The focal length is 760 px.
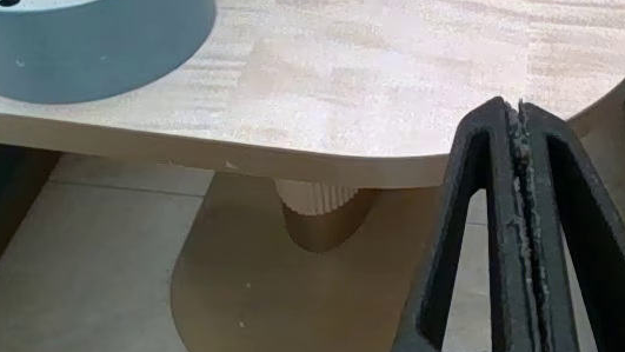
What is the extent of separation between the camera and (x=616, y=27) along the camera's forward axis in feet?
1.188

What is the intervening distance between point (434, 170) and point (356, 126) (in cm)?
4.0

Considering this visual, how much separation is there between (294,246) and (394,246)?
15.5cm

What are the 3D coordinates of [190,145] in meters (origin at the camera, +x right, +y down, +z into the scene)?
(-0.051, -0.013, 0.338)

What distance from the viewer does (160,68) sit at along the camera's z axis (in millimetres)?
359

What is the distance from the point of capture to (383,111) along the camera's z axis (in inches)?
13.22

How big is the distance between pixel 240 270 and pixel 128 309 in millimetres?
165

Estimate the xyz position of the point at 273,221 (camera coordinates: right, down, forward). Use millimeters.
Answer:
(-57, 73, 1241)

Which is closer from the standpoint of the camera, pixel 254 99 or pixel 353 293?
pixel 254 99

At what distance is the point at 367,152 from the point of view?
32.0 centimetres

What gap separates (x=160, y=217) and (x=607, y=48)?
0.996 meters

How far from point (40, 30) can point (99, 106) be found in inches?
1.65

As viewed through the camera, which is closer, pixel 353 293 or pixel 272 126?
pixel 272 126

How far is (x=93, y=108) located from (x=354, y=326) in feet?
2.652

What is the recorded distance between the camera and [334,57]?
362 mm

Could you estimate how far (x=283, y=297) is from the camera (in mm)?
1150

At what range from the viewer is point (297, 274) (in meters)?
1.172

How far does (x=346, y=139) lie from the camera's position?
32.5 centimetres

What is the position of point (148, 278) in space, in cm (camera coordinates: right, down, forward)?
(-23.7, 15.2, 118.9)

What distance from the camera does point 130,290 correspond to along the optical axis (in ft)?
3.867
